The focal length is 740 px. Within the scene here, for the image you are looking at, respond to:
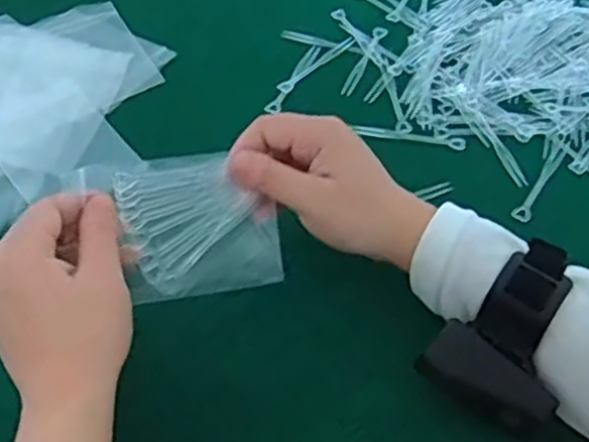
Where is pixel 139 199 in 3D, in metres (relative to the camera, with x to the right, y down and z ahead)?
(-0.086, -0.012, 0.417)

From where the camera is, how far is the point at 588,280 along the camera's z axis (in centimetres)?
38.4

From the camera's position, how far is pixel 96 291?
1.216 feet

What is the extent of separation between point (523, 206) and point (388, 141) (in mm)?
109

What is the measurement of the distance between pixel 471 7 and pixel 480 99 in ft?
0.377

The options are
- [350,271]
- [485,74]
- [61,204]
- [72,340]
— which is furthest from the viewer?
[485,74]

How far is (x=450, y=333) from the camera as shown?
1.258 feet

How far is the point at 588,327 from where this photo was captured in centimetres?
37.6

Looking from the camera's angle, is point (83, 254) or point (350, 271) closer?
point (83, 254)

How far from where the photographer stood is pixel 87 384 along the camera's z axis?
354mm

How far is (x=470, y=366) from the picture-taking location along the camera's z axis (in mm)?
375

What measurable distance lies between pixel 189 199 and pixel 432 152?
0.637 ft

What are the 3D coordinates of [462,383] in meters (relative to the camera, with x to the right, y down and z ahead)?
(0.085, 0.083, 0.373)

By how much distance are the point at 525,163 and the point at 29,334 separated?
339mm

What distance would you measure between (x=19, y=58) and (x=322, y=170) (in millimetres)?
312

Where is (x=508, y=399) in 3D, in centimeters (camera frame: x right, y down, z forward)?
(10.8, 8.9, 36.8)

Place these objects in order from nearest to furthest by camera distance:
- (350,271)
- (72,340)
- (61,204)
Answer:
(72,340)
(61,204)
(350,271)

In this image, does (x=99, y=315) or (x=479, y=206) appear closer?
(x=99, y=315)

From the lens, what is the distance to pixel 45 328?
0.356m

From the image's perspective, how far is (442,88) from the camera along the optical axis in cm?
56.4

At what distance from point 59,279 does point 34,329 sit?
26 mm

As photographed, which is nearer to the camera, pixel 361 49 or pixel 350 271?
pixel 350 271

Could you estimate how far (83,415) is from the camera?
0.348 meters
